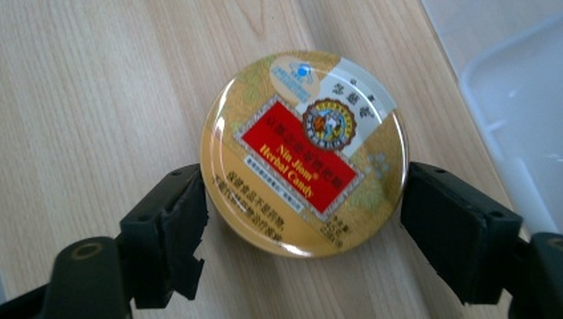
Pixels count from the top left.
How far away from the viewer does the tin @ (304, 153) sit? Roughly is fine.

4 in

Range to the point at (173, 106)? Roughly is fine.

5 in

Find the distance between the point at (347, 44) and the camera. Roughly is fine.

5 in

How far from the camera would you say the point at (145, 72) is? Roughly is fine.

5 in

Where along the depth axis is the point at (137, 156), counting from the camera? Roughly is fine.

5 in

distance the tin @ (304, 153) and the point at (332, 85)
Roughly is fine.

1 in

I want to know how far the point at (39, 138) is from the camera. Roughly is fine.

5 in

Is the distance from the camera to the point at (161, 274) greater than the distance to the point at (332, 85)? (yes/no)

no

